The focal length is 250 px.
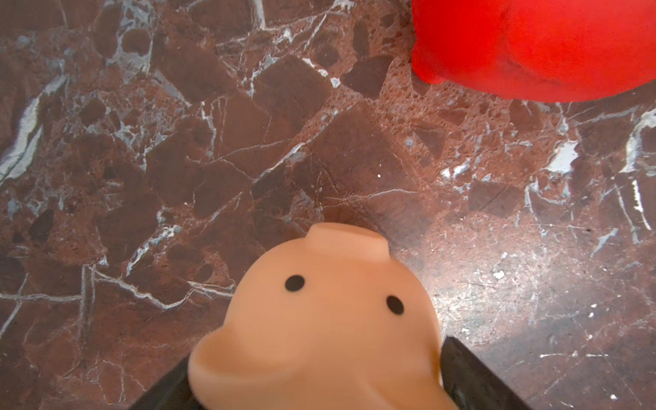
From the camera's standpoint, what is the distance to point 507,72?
10.2cm

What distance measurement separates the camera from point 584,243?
163mm

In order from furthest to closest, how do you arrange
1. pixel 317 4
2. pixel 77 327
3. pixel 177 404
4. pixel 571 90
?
1. pixel 77 327
2. pixel 317 4
3. pixel 571 90
4. pixel 177 404

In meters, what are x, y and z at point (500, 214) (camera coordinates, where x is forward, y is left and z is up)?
(0.164, -0.112, -0.006)

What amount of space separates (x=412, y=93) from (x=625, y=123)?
128mm

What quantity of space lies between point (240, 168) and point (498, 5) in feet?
0.493

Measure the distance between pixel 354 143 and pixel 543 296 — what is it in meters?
0.158

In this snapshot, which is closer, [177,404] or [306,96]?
[177,404]

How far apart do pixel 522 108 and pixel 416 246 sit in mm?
103

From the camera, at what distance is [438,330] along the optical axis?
4.02 inches

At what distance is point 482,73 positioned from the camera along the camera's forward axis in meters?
0.108

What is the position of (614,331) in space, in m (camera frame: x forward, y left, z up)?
(0.167, -0.191, -0.079)

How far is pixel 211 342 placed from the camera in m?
0.081

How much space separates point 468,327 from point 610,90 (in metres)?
0.142

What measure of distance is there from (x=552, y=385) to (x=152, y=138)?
319 mm

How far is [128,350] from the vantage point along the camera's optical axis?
193 mm

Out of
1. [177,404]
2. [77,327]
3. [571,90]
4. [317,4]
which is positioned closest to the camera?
[177,404]

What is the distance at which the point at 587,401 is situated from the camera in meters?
0.174

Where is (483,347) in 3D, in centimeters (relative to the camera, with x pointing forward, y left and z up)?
(17.5, -10.8, -9.3)

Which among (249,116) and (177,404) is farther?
(249,116)

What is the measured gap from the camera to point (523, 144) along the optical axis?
0.521 feet

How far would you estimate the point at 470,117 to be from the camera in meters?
0.159

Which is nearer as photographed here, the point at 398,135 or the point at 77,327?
the point at 398,135
